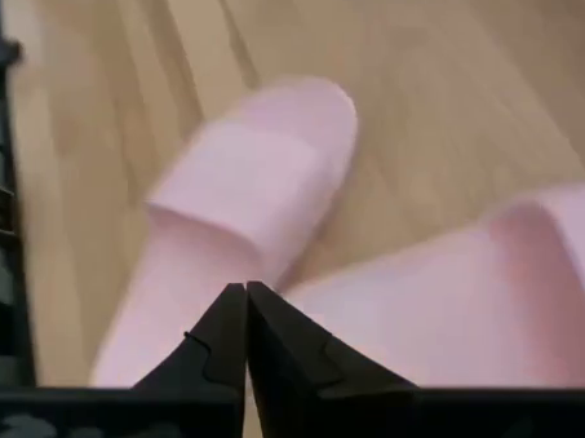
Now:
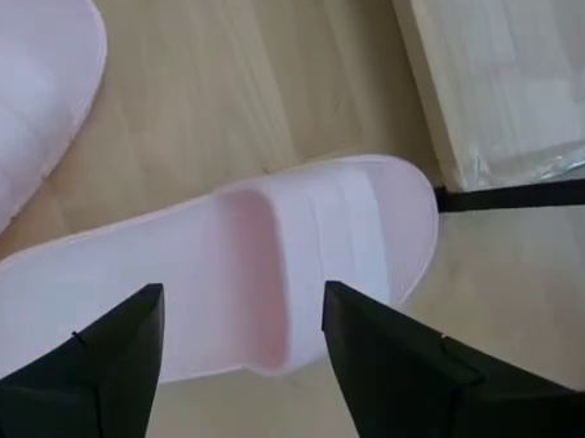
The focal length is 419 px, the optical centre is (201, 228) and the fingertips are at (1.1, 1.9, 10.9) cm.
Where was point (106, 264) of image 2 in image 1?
[375, 295]
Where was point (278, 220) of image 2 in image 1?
[562, 229]
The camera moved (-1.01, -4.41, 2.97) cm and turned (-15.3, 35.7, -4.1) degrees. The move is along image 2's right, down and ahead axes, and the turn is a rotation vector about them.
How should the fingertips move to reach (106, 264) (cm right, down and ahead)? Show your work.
In image 1: (375, 295)
Lens distortion: small
Without the rotation = (375, 295) rotated by (15.3, -35.7, 4.1) degrees = (101, 180)
Parallax in y = 180 − 264 = -84 px
Pixels from centre = 180 − 228 = -48 px
Depth = (focal length × move down − pixels from centre × move ahead) / parallax = (419 × (-4.41) − (-48) × 2.97) / (-84) = (-1847.79 − (-142.56)) / (-84) = -1705.23 / (-84) = 20.3 cm
Right of the camera = (x − centre x) × depth / focal length = (106 − 201) × 20.3 / 419 = -4.6 cm
Down from the camera = (y − centre y) × depth / focal length = (264 − 228) × 20.3 / 419 = 1.7 cm
From the fingertips = (right, down, depth) − fingertips = (-4.6, 1.7, 20.3) − (1.1, 1.9, 10.9) = (-5.7, -0.2, 9.4) cm
Is that point where the fingertips would close? no
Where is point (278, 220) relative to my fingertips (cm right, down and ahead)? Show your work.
In image 1: (562, 229)
Lens distortion: small
Without the rotation = (562, 229) rotated by (15.3, -35.7, 4.1) degrees = (244, 137)
Parallax in y = 137 − 220 = -83 px
Pixels from centre = 137 − 228 = -91 px
Depth = (focal length × move down − pixels from centre × move ahead) / parallax = (419 × (-4.41) − (-91) × 2.97) / (-83) = (-1847.79 − (-270.27)) / (-83) = -1577.52 / (-83) = 19.0 cm
Right of the camera = (x − centre x) × depth / focal length = (278 − 201) × 19.0 / 419 = 3.5 cm
Down from the camera = (y − centre y) × depth / focal length = (220 − 228) × 19.0 / 419 = -0.4 cm
From the fingertips = (right, down, depth) − fingertips = (3.5, -0.4, 19.0) − (1.1, 1.9, 10.9) = (2.4, -2.3, 8.1) cm
Is that point where the fingertips would close? no
